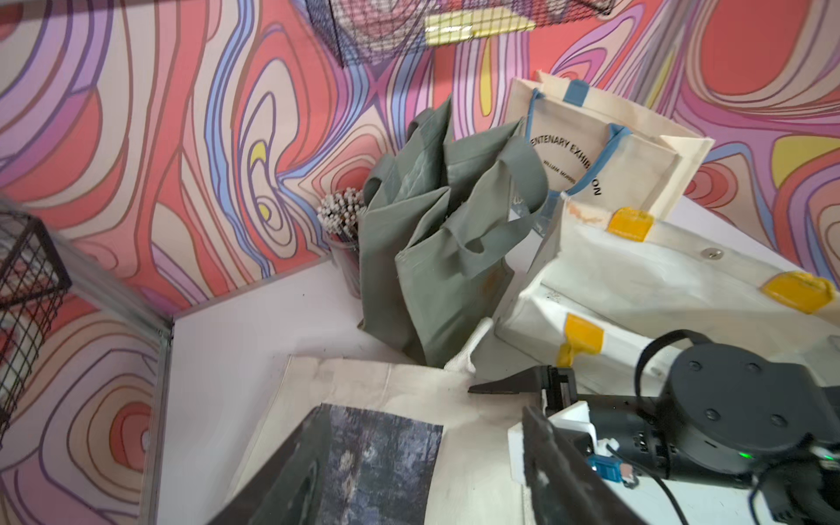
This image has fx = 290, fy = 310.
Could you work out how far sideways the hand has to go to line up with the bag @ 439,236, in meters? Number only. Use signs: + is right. 0.017
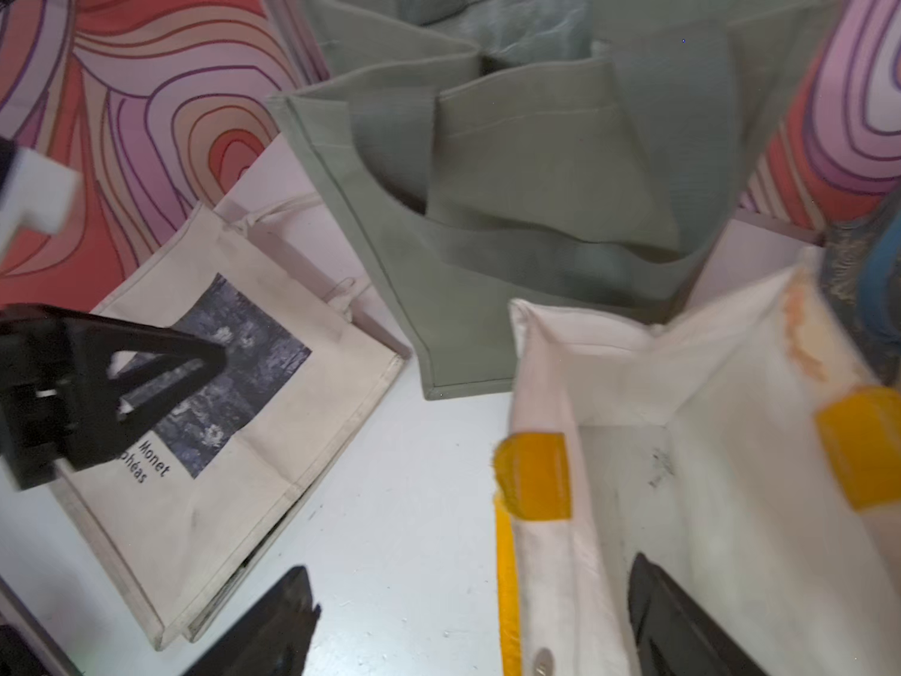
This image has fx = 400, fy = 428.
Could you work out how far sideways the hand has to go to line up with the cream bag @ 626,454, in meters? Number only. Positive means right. 0.138
